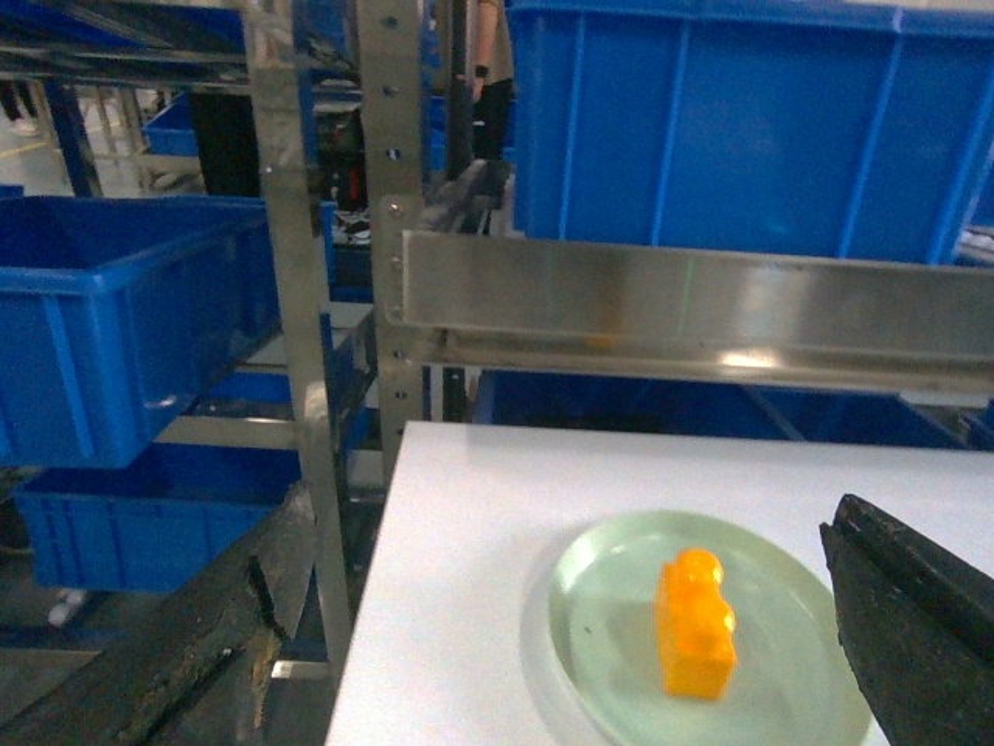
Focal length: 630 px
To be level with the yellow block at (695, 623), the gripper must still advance 13.8 centimetres.
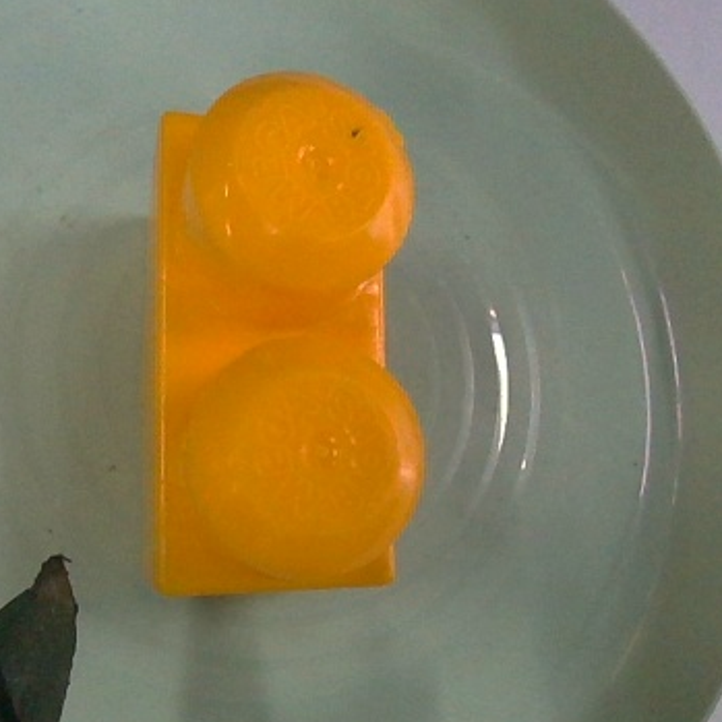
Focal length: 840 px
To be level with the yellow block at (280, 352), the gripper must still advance 0.7 centimetres.
